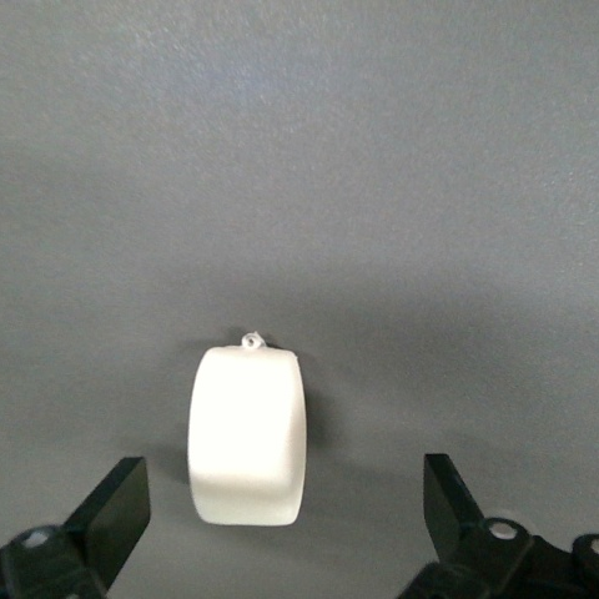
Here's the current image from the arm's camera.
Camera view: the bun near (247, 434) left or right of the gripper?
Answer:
Left.
